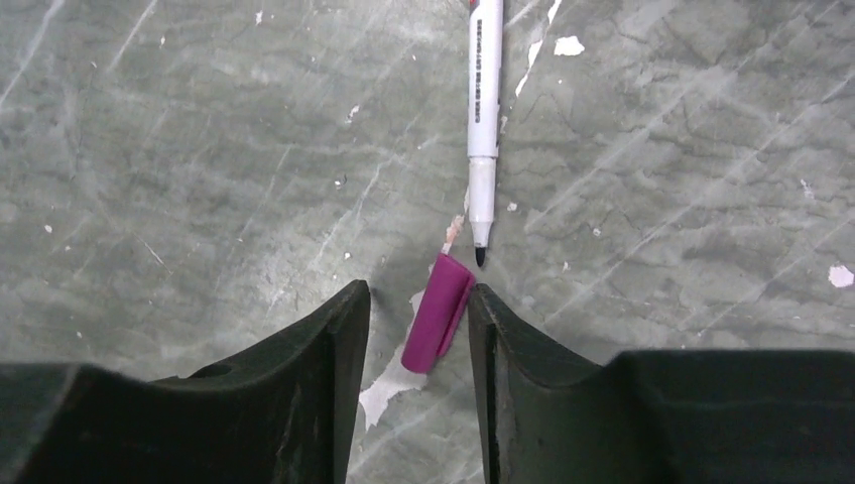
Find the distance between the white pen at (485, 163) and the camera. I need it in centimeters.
13.9
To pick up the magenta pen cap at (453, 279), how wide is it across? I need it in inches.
0.6
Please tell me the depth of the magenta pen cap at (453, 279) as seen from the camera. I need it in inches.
5.8
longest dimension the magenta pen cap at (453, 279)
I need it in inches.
1.6
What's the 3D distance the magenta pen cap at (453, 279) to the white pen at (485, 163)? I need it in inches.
1.6
